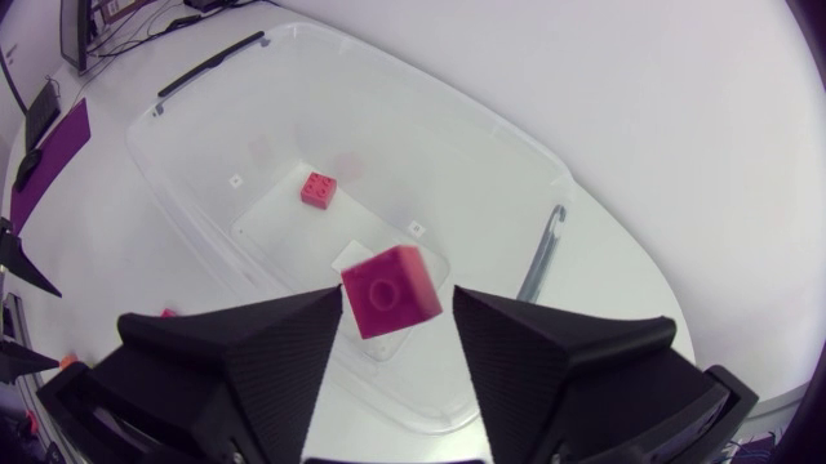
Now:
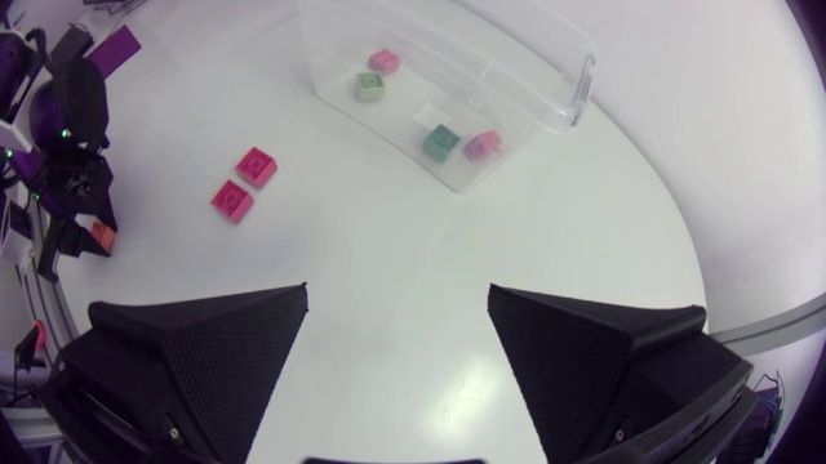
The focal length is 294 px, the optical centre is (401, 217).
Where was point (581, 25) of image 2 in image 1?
[567, 91]
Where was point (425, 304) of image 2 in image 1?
out of view
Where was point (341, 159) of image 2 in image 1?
hidden
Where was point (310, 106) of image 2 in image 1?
[222, 250]
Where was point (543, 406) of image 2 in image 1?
on the gripper
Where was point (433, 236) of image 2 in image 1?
[347, 412]
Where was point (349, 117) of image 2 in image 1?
[261, 267]
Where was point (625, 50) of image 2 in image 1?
[622, 122]
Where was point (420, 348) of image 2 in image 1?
out of view
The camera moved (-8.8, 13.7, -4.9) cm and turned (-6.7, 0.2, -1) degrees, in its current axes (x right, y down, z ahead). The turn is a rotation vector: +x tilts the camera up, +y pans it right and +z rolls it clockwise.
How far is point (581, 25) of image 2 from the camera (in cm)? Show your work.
In image 1: (567, 91)
Lens distortion: too large to triangulate
Estimated depth ≈ 38.7 cm
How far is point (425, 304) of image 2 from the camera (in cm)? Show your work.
In image 1: out of view, so can't triangulate
Estimated depth ≈ 27.3 cm
